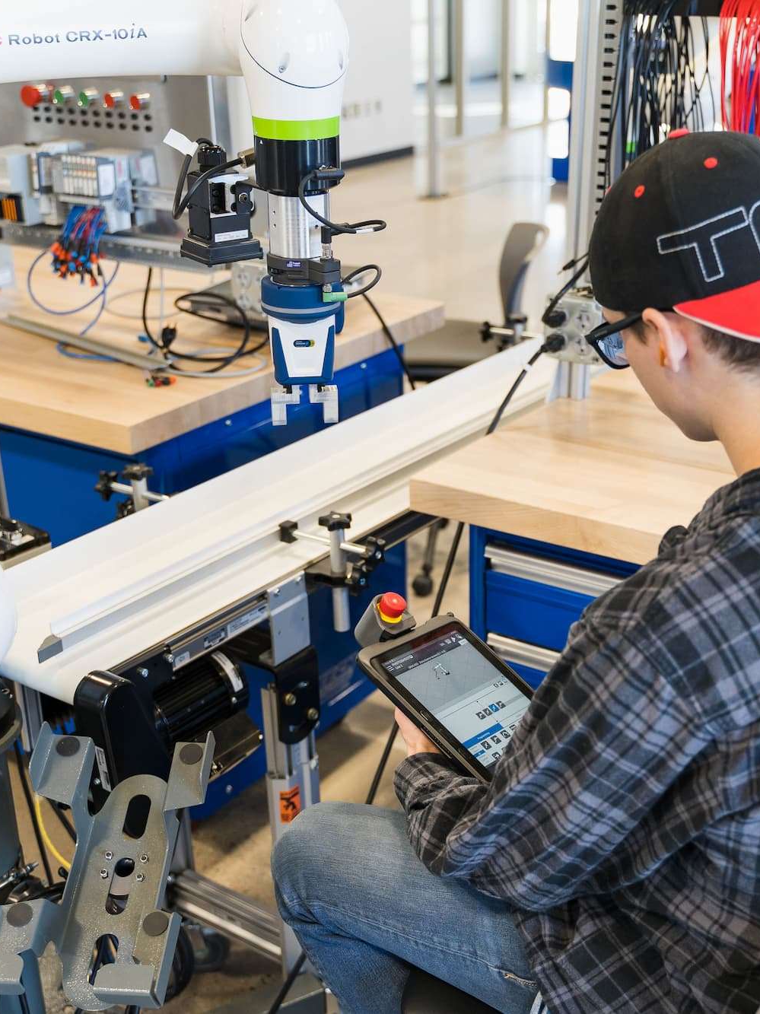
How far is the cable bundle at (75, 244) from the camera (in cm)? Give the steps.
Endpoints: (79, 204), (79, 279)
Actual size: about 14.8 cm
Apparent size = 279 - 204 = 75 px
Focal length: about 1240 px
Distance from the camera = focal length * actual size / apparent size = 1240 * 14.8 / 75 = 244.7 cm
